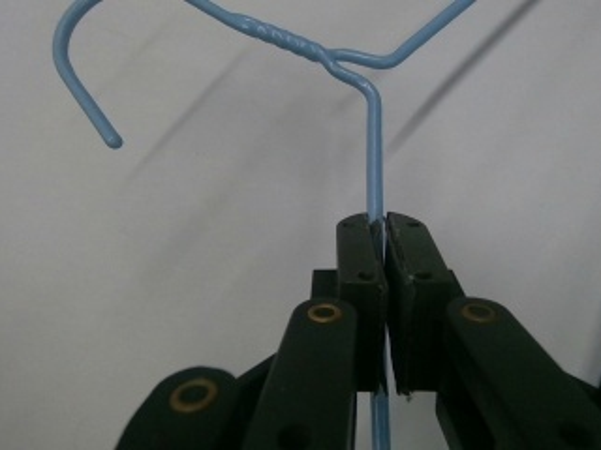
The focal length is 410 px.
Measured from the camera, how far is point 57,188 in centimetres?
18.7

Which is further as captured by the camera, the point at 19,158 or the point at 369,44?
the point at 19,158

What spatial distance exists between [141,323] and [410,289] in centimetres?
11.5

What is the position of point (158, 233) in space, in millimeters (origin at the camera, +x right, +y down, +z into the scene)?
(-55, 3, 166)

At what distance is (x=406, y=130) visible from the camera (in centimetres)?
15.2

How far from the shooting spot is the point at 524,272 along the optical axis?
125 millimetres

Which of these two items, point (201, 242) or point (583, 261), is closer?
point (583, 261)

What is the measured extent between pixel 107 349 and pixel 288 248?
0.076 meters

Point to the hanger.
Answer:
[372,141]

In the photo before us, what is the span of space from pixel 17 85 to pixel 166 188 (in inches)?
4.36

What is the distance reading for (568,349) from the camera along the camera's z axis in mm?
115

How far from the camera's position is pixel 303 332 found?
0.066 meters

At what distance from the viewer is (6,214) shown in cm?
18.9

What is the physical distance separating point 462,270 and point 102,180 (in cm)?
15.1

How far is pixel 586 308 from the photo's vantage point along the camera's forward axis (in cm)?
11.7

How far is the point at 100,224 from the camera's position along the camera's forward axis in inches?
6.86

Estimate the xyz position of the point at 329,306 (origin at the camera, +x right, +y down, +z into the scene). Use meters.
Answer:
(0.005, 0.014, 0.072)

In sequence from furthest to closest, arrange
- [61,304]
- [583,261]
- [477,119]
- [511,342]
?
[61,304]
[477,119]
[583,261]
[511,342]
